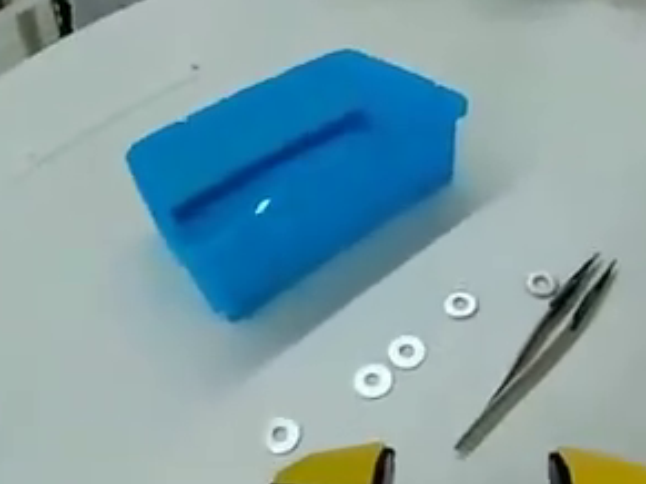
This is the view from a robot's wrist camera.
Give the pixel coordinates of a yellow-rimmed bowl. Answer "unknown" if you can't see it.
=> unknown
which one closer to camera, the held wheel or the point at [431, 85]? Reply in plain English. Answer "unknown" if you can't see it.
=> unknown
